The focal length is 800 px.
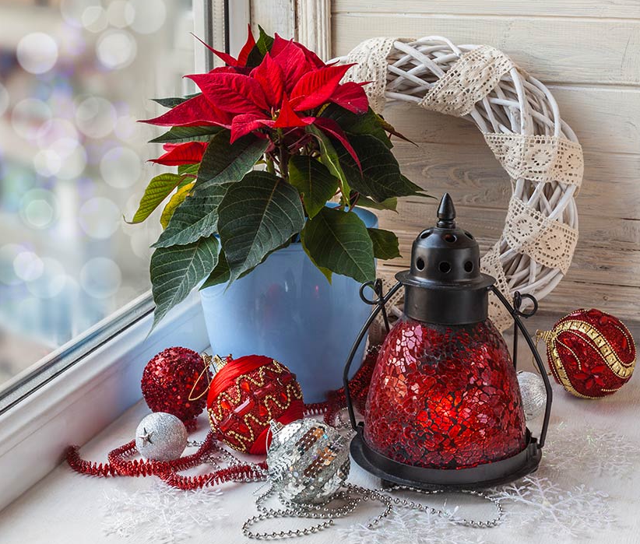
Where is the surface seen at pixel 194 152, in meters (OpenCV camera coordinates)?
(-0.14, -0.13, 0.87)

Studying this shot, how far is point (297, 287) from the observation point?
90cm

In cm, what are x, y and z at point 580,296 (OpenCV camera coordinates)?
(39, 4, 120)

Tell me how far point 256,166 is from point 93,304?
18.5 inches

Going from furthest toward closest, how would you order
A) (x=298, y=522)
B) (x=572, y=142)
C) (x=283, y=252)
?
(x=572, y=142) > (x=283, y=252) > (x=298, y=522)

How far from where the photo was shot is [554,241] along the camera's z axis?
105 cm

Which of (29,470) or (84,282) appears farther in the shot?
(84,282)

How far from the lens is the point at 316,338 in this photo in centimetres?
93

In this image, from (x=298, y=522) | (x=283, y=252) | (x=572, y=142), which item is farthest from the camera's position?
(x=572, y=142)

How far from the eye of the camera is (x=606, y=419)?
936mm

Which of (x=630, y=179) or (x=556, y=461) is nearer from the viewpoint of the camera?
(x=556, y=461)

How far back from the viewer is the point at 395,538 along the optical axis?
69 centimetres

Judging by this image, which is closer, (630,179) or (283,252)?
(283,252)

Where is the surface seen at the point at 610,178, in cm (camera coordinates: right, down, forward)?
(42, -13, 115)

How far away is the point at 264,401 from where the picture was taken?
2.63 ft

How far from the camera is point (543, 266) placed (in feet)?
3.53

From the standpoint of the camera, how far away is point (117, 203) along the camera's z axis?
1.02 meters

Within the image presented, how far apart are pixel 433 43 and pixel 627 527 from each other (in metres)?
0.69

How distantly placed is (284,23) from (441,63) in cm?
29

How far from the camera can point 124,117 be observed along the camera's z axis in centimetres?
102

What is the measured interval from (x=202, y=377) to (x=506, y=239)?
0.44m

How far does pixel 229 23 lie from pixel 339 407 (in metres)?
0.64

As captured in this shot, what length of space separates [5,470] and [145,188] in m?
0.39
